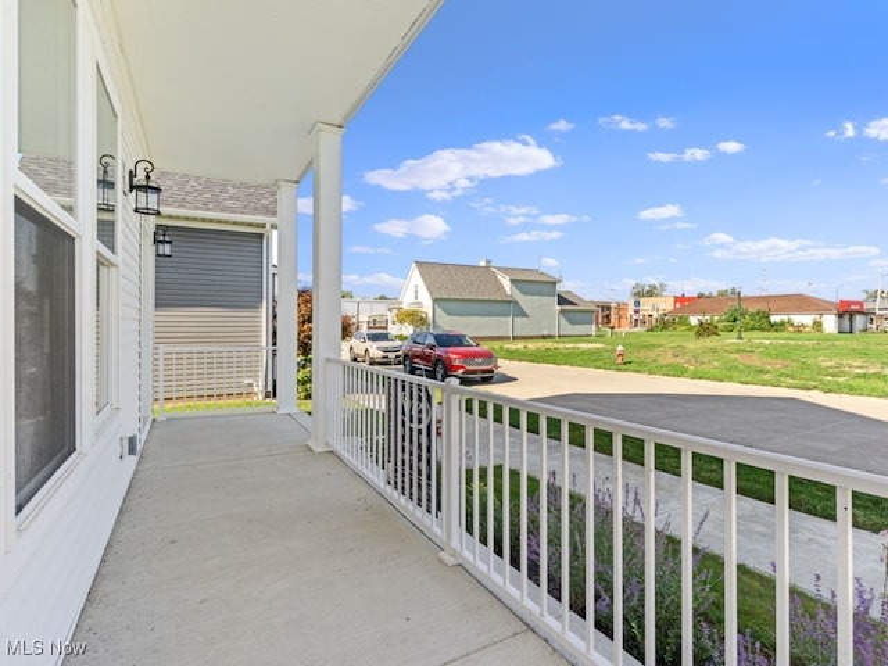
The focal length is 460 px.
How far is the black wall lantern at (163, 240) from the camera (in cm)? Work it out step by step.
Edges: (162, 226), (162, 257)
Real span ~ 37.4 cm
Apparent span = 257 - 226 = 31 px
Distance = focal length * real span / apparent span = 460 * 37.4 / 31 = 555.0 cm
